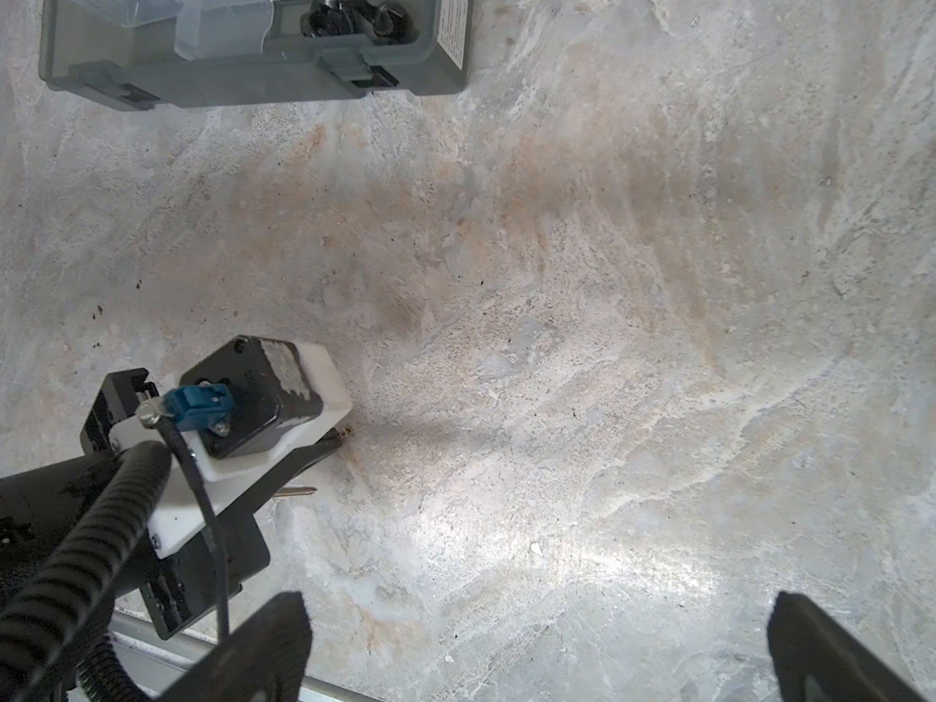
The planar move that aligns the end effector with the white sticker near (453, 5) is 4 centimetres to the left and 13 centimetres up.
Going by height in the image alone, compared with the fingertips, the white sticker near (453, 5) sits higher.
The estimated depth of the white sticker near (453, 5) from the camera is 24 centimetres.
